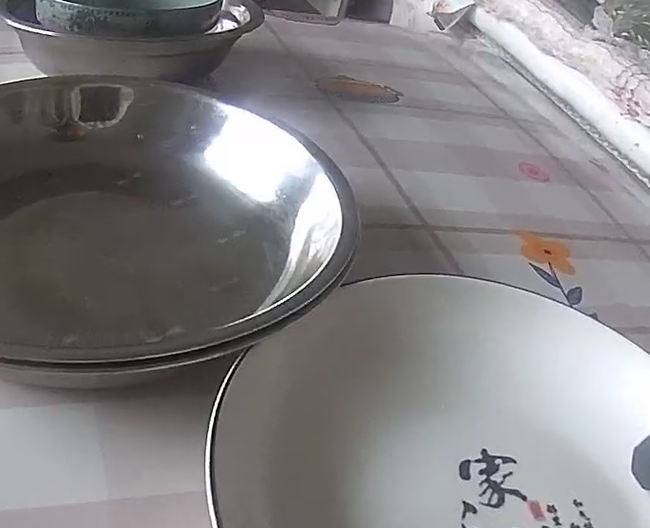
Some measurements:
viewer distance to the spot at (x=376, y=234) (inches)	13
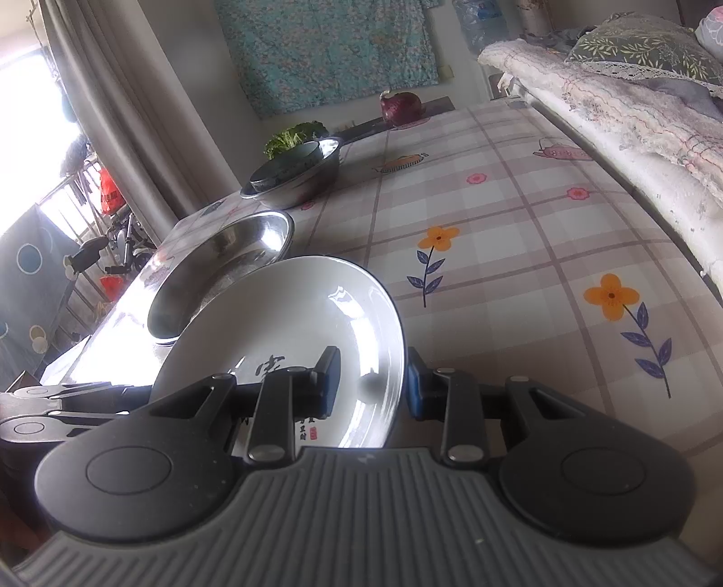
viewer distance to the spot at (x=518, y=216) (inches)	10
